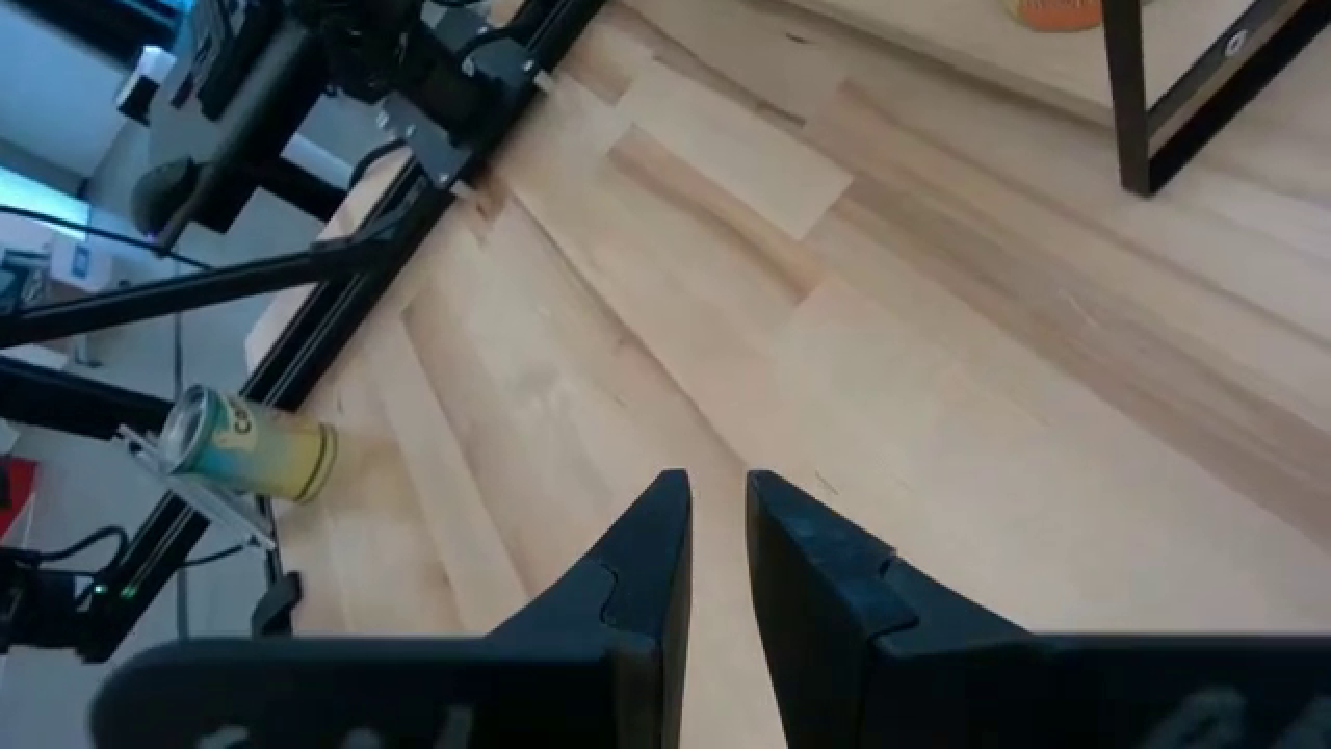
Operator: Looking at this photo, what's the depth of the can? Roughly is fine.
Robot: 479 millimeters.
Operator: Would you say the can is wider than 90 millimeters?
Robot: No.
